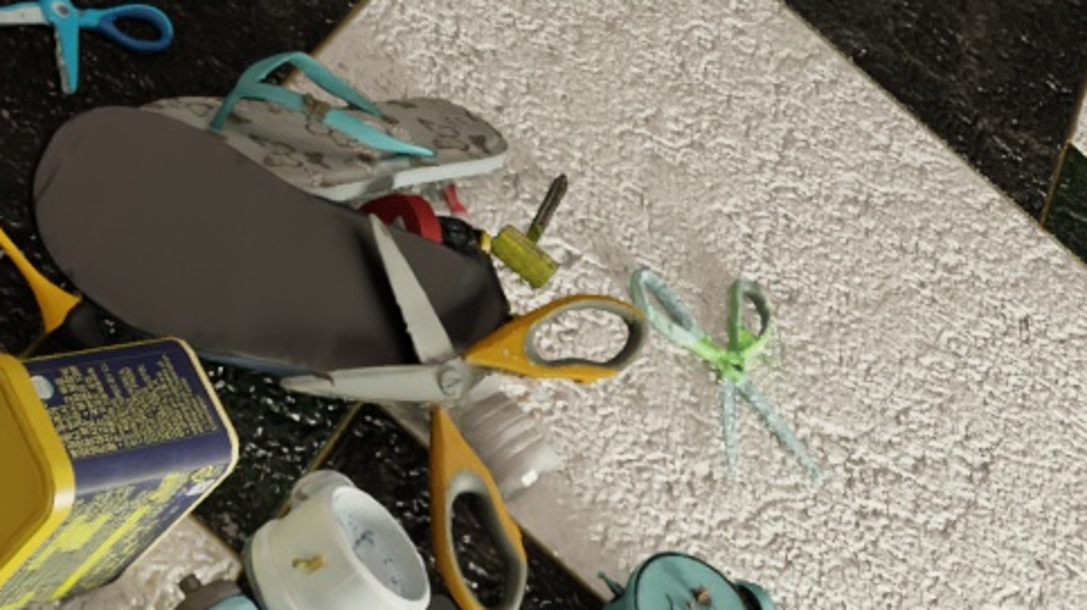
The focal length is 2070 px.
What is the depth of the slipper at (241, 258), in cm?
107.8
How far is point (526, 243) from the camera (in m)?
1.258
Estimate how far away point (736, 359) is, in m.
1.275
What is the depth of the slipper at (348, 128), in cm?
118.1
